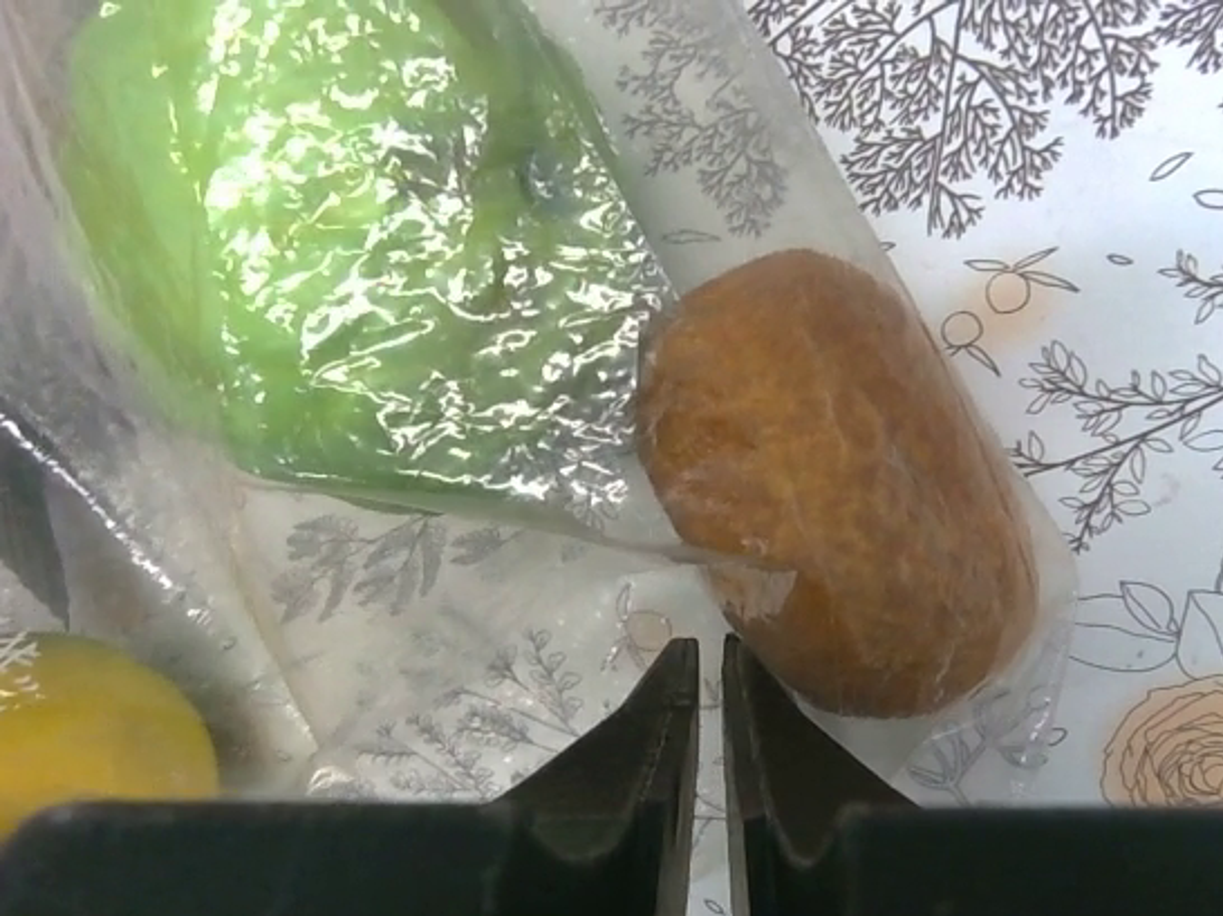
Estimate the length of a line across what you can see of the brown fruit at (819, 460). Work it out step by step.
True span ~ 6.8 cm
Opposite edges: (714, 281), (959, 696)
Span in pixels = sqrt((959 - 714)**2 + (696 - 281)**2) = 482 px
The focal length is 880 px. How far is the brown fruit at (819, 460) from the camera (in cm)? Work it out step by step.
Distance = focal length * true span / span in pixels = 880 * 6.8 / 482 = 12.4 cm
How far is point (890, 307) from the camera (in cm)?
13.0
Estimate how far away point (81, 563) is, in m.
0.205
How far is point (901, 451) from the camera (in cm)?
11.9
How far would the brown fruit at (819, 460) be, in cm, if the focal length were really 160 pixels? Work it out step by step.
Distance = focal length * true span / span in pixels = 160 * 6.8 / 482 = 2.3 cm
